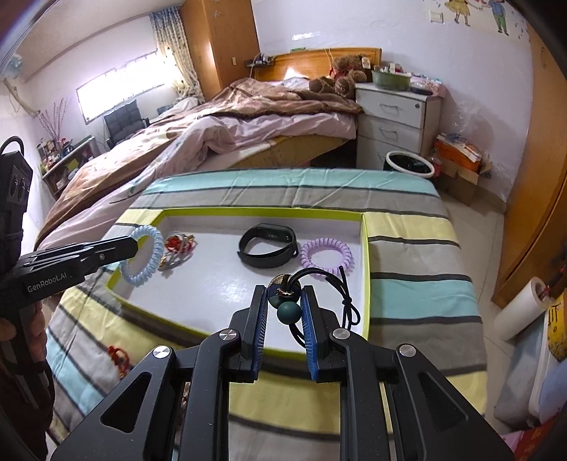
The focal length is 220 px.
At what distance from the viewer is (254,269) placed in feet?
0.750

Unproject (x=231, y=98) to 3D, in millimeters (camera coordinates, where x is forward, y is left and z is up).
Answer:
(1636, 455, 1252)

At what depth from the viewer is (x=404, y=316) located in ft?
0.540

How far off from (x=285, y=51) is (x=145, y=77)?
5.828ft

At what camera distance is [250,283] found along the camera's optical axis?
217mm

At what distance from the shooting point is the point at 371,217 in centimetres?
26.1

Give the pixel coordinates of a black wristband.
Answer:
(268, 246)

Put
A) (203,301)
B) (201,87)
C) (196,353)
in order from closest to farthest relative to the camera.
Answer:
1. (196,353)
2. (203,301)
3. (201,87)

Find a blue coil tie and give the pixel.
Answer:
(145, 257)

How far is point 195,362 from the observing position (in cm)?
6.0

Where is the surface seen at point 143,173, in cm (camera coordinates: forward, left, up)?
(60.8, 46.7, 22.0)

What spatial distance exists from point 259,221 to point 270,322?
0.125 metres

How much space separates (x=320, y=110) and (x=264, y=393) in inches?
44.24

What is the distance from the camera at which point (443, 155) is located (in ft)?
2.982

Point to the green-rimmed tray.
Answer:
[365, 270]

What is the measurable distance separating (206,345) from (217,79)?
249.9 centimetres

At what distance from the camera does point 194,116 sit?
1.441 meters

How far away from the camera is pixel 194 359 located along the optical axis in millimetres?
64

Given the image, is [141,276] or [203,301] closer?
[141,276]

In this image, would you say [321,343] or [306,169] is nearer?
[321,343]
